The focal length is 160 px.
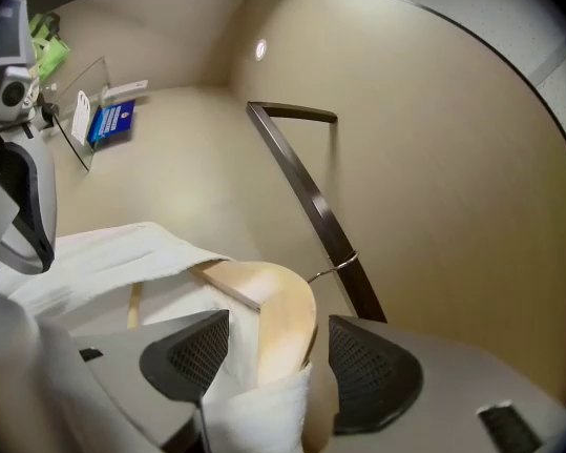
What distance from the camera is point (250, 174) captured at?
51.2 centimetres

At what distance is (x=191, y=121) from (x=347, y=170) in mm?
633

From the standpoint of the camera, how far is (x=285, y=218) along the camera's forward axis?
0.486 metres

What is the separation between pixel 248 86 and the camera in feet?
1.873

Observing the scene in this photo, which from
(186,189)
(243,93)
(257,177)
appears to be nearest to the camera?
(186,189)

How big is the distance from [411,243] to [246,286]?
305mm

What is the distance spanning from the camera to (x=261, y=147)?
0.592 m

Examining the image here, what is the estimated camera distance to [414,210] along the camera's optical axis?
0.237 meters

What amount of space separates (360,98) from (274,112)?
0.584 ft

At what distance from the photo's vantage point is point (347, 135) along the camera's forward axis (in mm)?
308

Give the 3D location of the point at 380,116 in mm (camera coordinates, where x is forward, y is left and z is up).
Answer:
(235, -180, 205)

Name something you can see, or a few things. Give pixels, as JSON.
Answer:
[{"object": "wooden hanger", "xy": [284, 310]}]

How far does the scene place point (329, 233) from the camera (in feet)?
0.494

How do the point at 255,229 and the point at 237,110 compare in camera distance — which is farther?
the point at 237,110

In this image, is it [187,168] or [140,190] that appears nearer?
[140,190]

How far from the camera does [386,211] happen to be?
0.284 m

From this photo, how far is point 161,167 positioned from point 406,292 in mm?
734

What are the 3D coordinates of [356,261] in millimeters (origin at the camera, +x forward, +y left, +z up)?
(142, -70, -33)
